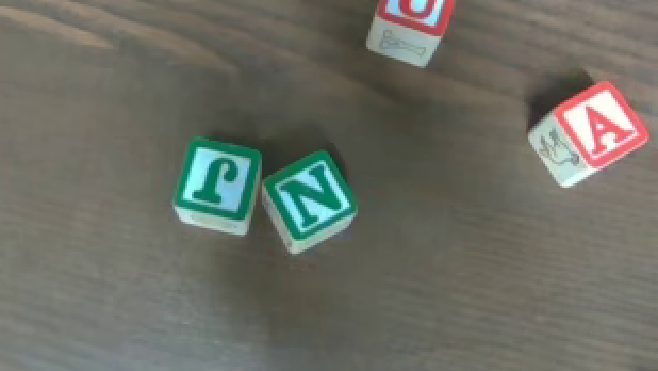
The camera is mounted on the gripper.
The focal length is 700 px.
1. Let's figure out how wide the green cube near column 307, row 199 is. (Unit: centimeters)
Around 3.2 cm, I'd say.
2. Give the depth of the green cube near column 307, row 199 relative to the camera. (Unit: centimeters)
About 27.3 cm.
